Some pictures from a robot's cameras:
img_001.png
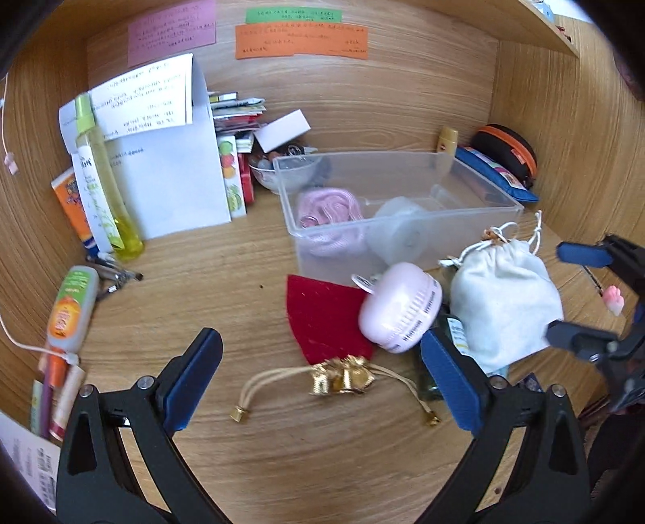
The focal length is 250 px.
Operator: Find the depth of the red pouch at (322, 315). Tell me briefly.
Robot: Looks like 16.7 cm.
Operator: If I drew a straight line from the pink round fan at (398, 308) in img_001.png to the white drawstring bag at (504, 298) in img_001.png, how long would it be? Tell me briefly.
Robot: Estimated: 8.0 cm.
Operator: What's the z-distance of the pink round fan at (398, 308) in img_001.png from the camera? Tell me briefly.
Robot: Around 14.0 cm.
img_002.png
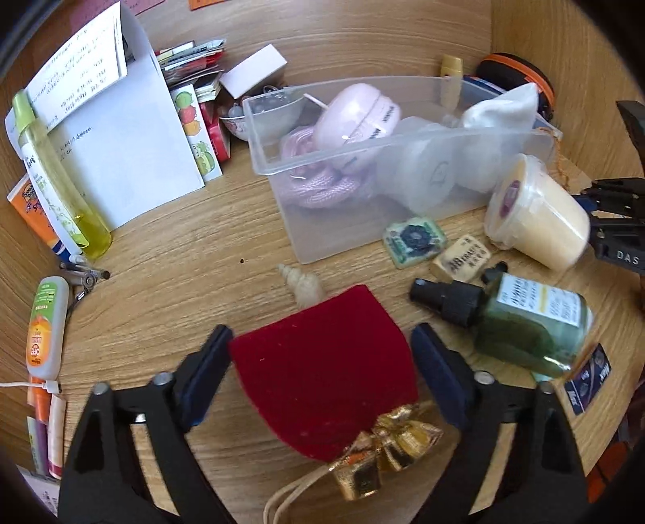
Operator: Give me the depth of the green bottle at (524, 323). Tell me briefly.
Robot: The depth is 7.6 cm.
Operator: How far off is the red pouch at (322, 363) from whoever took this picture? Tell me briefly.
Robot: The depth is 9.3 cm.
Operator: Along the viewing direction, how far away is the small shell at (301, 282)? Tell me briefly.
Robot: Somewhere near 14.6 cm.
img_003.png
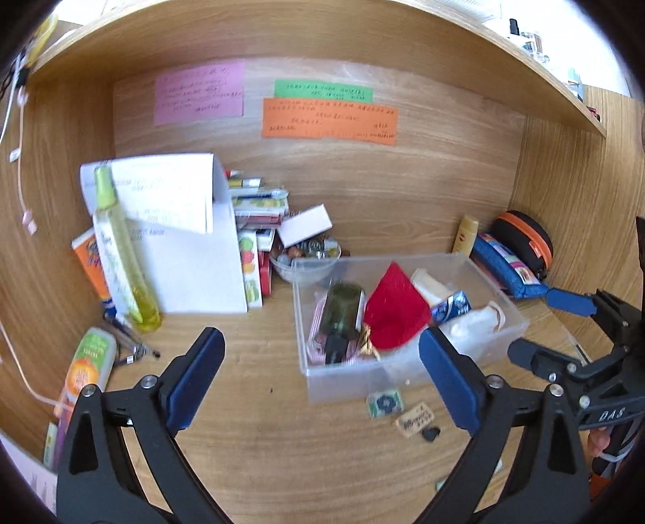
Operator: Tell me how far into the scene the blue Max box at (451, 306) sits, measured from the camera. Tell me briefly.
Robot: 26.0 cm, roughly.
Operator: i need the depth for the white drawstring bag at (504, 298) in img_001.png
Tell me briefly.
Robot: That's 13.7 cm.
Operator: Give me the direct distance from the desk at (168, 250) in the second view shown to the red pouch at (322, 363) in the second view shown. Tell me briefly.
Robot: Best guess: 16.3 cm.
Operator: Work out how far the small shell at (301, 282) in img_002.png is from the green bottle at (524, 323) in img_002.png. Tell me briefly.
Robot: Straight line: 12.0 cm.
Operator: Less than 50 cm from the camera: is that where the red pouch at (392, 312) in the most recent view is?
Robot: yes
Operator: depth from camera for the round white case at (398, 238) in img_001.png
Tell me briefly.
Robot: Roughly 19.6 cm from the viewpoint.
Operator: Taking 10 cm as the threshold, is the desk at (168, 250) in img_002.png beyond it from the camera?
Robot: yes
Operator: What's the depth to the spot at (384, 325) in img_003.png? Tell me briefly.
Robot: Close to 21.8 cm.
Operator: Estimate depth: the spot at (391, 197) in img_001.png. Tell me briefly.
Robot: It's roughly 35.6 cm from the lens.
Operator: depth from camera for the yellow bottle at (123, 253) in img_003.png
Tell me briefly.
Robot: 21.4 cm, roughly.
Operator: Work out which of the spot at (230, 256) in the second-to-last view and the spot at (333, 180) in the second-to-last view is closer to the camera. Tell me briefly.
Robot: The spot at (333, 180) in the second-to-last view, it seems.
